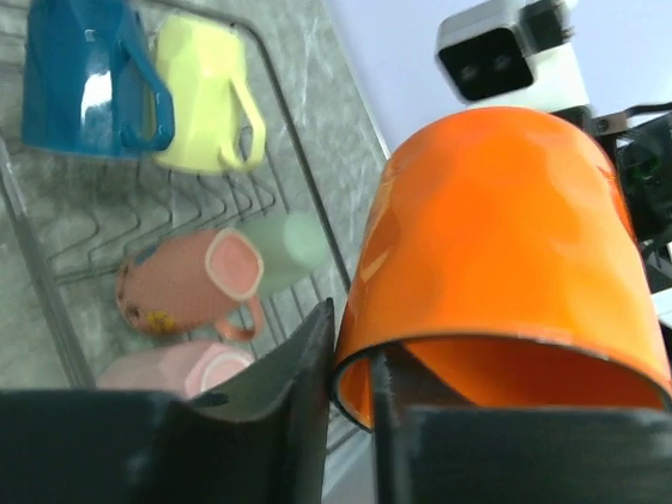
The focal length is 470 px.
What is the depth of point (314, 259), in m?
0.415
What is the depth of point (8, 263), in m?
0.346
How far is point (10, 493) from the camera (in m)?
0.030
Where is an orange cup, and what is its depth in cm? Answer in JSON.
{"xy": [500, 266], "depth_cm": 10.1}
